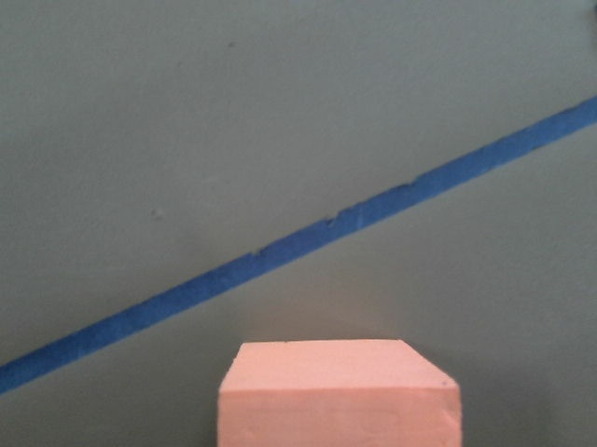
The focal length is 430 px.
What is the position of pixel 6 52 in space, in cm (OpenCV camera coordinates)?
(-11.2, -6.7, 16.6)

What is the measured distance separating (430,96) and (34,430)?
20.0cm

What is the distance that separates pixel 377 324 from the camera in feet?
0.557

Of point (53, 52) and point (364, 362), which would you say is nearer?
point (364, 362)

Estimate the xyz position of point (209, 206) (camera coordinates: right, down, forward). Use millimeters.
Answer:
(-35, -8, 168)

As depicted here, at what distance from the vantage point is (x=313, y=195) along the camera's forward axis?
17.0cm

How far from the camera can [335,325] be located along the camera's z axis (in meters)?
0.169

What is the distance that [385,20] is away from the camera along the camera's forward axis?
173mm

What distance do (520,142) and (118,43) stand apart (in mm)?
163

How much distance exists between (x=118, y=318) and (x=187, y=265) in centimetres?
3.3

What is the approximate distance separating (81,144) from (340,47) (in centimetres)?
10.7

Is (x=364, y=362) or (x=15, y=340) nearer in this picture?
(x=364, y=362)

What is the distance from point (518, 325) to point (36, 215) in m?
0.192

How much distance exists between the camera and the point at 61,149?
16.6 centimetres

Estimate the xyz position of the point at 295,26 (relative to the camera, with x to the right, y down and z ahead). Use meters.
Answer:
(-0.001, -0.079, 0.171)

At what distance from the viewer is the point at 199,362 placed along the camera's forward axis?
0.545 feet

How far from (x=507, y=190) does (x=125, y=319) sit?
0.158 metres

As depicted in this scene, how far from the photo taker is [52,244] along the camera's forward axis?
0.541 feet

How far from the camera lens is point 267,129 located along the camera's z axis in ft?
0.557

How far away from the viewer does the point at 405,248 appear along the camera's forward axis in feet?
0.561

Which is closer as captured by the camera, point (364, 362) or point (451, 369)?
point (364, 362)
